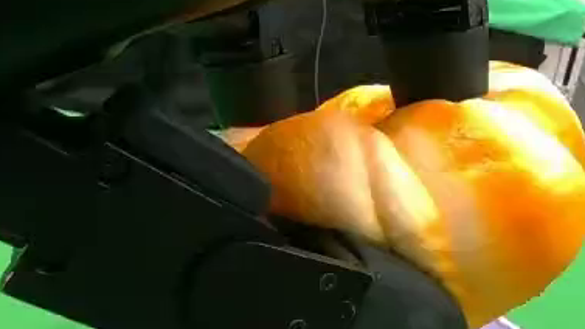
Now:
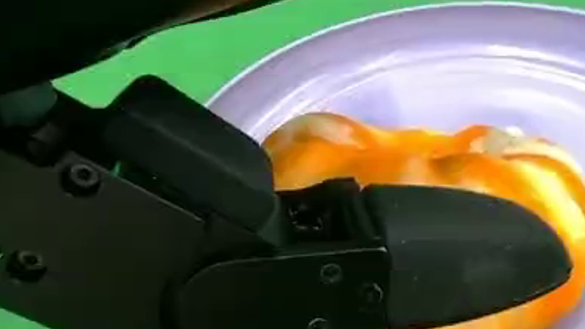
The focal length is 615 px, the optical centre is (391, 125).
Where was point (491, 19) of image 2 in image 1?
hidden
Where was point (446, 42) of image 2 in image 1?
hidden
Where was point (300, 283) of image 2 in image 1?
on the gripper
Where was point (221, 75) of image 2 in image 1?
hidden
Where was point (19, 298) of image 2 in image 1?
on the gripper
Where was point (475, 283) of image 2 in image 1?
on the gripper
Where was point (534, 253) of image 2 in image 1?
on the gripper
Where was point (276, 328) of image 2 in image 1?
on the gripper
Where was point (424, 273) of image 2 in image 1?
on the gripper
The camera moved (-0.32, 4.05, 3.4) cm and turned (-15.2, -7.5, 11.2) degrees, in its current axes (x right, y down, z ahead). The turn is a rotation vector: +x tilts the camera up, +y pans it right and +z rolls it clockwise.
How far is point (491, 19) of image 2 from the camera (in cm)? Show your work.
In image 1: hidden, so can't triangulate
Estimated depth ≈ 26.6 cm
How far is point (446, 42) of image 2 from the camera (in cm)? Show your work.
In image 1: hidden, so can't triangulate
Estimated depth ≈ 27.0 cm
